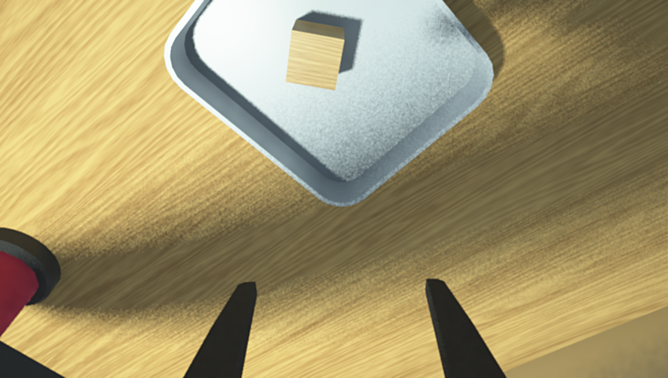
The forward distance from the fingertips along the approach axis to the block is 187 mm.
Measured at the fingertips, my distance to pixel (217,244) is 305 mm.
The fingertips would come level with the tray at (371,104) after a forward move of 221 mm.
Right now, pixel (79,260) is 393 mm from the gripper tips.
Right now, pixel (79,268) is 401 mm from the gripper tips.
